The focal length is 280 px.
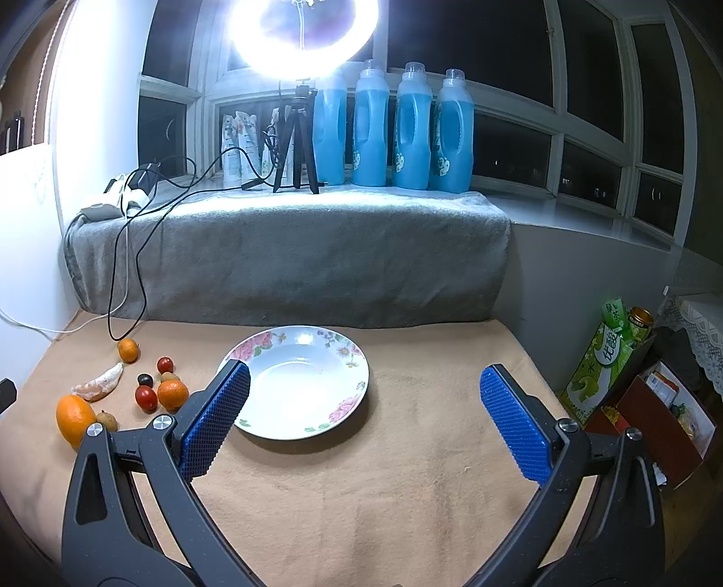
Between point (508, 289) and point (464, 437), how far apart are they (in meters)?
0.258

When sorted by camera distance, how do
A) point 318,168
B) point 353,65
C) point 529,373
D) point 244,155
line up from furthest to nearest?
1. point 353,65
2. point 244,155
3. point 318,168
4. point 529,373

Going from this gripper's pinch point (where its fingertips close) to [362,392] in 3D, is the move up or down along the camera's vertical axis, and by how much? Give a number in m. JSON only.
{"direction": "down", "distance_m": 0.073}

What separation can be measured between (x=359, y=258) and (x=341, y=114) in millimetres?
360

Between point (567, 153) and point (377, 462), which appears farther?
point (567, 153)

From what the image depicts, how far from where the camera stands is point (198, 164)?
90.5cm

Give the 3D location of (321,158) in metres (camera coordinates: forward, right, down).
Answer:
(0.540, -0.085, -0.266)

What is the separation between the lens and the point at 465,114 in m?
0.486

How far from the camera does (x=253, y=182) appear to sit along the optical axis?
1.676 feet

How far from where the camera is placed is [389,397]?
0.301 metres

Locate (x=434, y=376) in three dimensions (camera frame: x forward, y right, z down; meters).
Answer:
(0.329, 0.090, 0.115)

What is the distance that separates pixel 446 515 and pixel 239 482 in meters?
0.188

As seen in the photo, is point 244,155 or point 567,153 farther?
point 567,153

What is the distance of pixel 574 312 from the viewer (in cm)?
45.4

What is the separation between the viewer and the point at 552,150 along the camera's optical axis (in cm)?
98.5

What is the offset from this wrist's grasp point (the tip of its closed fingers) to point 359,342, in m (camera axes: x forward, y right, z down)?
(0.263, -0.004, 0.045)

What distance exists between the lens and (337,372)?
32.0cm

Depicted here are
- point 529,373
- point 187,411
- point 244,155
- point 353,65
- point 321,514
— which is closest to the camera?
point 187,411

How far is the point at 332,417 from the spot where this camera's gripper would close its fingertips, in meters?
0.155

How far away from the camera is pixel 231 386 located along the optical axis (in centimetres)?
8.9

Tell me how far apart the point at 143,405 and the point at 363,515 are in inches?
10.73

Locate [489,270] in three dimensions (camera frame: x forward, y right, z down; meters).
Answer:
(0.378, 0.185, -0.022)

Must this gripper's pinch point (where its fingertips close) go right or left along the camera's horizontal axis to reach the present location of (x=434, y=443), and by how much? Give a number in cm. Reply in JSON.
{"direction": "right", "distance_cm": 7.2}

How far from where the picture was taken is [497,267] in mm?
375

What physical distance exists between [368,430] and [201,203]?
1.252 ft

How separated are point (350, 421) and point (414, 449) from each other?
0.074m

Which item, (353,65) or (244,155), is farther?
(353,65)
